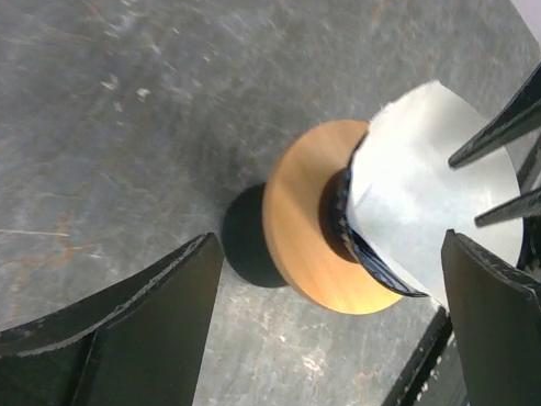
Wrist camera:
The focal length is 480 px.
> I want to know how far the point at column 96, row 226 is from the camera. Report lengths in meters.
About 0.37 m
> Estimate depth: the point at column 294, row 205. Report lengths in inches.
About 11 in
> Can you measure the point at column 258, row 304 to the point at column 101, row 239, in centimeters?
About 13 cm
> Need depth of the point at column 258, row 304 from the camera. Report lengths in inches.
About 16 in
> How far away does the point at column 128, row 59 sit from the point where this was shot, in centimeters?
About 39 cm
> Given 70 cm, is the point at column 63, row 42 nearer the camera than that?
Yes
